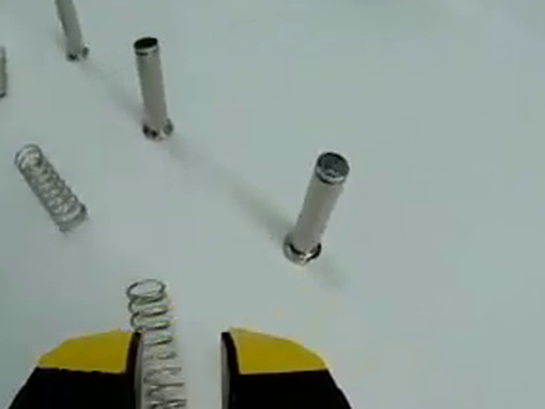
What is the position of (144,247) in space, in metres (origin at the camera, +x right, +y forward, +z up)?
(-0.055, 0.169, -0.019)

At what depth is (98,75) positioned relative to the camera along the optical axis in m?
0.234

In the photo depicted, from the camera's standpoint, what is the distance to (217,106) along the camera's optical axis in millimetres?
226

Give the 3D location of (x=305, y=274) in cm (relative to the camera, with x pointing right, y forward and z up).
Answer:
(1.5, 17.1, -2.9)

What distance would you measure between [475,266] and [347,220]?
71 mm

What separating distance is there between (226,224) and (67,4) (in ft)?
0.572

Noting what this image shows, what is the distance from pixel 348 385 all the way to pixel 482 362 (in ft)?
0.215

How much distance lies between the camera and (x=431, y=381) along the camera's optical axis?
0.148m

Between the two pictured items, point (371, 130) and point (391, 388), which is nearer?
point (391, 388)

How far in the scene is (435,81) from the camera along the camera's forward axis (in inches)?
10.59

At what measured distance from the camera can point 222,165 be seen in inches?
7.89

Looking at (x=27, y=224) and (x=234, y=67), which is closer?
(x=27, y=224)

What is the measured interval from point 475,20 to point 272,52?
0.803ft

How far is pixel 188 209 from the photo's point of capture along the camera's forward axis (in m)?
0.183

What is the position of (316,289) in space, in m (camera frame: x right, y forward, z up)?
(0.019, 0.168, -0.035)

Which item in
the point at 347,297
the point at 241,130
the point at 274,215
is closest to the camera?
the point at 347,297

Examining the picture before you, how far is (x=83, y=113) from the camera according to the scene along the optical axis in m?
0.212

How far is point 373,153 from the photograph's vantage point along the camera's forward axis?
0.714ft

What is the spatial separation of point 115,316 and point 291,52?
0.205 meters

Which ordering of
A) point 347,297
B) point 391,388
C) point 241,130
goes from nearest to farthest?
point 391,388
point 347,297
point 241,130

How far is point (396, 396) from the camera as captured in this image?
144mm

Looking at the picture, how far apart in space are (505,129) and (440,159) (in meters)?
0.077

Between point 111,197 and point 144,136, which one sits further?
point 144,136
